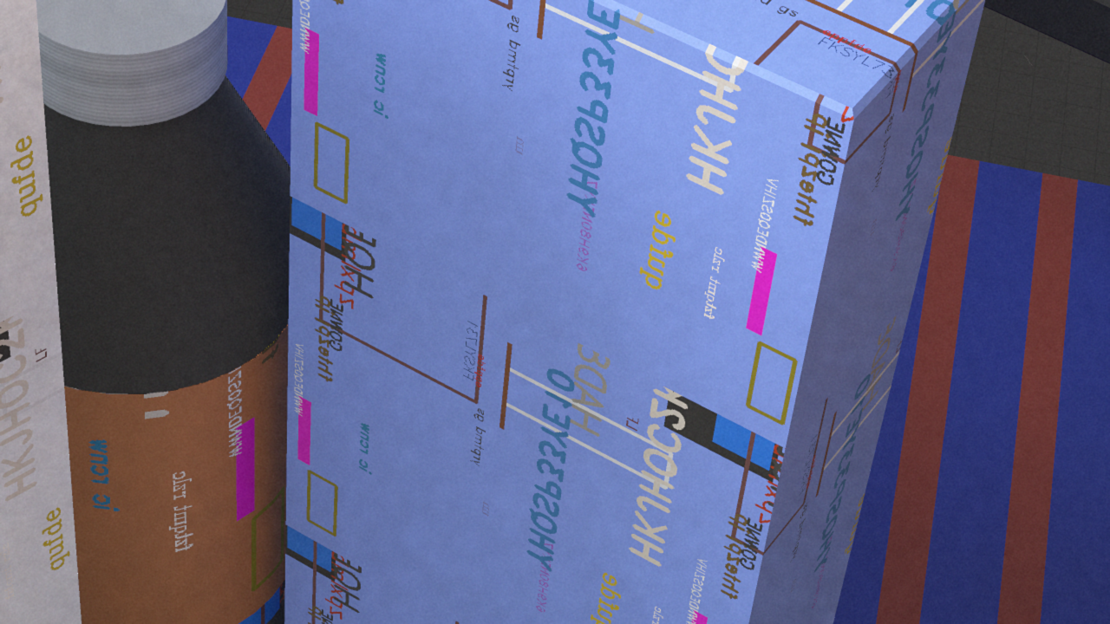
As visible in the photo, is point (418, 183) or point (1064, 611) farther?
point (1064, 611)

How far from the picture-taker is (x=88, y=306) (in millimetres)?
376

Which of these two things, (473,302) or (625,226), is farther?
(473,302)

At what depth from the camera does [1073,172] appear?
5.544ft

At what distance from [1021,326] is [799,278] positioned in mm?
227

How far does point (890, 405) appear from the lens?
0.52m

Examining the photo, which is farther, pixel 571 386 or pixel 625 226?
pixel 571 386

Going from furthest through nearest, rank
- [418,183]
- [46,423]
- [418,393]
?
[418,393] → [418,183] → [46,423]

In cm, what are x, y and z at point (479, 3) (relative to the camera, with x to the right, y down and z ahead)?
(-0.9, -3.9, 32.3)

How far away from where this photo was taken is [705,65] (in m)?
0.31

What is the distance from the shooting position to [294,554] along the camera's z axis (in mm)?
419

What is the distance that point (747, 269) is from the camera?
0.32 m

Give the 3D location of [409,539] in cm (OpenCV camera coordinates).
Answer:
(-2.3, 3.5, 39.8)

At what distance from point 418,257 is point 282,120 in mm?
214

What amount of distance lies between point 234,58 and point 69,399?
20.4cm

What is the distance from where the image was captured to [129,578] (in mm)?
416

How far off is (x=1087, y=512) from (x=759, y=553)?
6.46 inches

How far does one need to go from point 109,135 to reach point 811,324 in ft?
0.36

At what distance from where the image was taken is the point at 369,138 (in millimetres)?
350

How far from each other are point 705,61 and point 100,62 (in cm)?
9.6

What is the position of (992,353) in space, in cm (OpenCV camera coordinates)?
(9.1, 0.9, 53.0)

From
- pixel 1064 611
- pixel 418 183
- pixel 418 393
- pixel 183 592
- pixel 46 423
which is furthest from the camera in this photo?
pixel 1064 611

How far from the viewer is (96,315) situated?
37.7 cm
